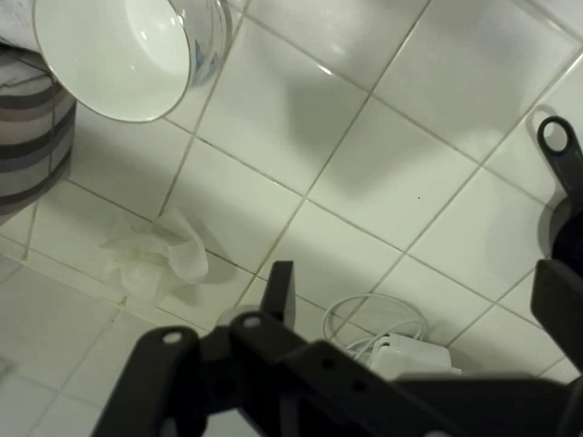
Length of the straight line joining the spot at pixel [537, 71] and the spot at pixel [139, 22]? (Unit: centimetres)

27.7 cm or so.

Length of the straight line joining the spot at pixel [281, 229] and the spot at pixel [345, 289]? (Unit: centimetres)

9.5 cm or so.

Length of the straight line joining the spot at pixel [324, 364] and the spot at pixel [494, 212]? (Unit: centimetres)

34.3 cm or so.

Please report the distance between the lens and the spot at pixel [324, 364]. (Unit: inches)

3.6 in from the camera.

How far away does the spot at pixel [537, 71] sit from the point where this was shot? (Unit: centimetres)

It's about 31.7 cm away.

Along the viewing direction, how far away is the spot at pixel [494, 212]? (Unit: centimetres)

Its depth is about 38.3 cm.

